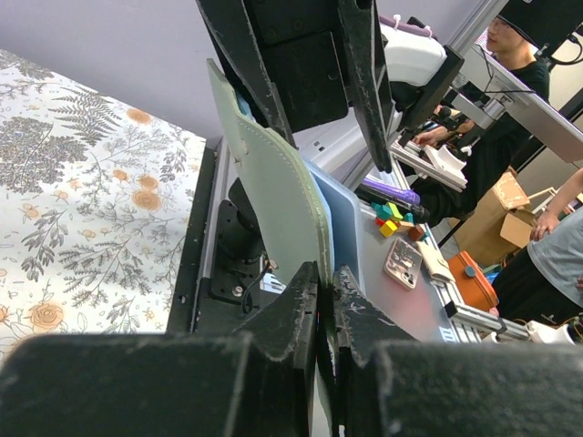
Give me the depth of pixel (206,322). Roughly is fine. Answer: About 49 cm.
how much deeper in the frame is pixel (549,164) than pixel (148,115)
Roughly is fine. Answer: About 326 cm.
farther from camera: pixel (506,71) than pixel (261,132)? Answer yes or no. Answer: Yes.
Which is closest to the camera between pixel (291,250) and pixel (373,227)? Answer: Pixel (291,250).
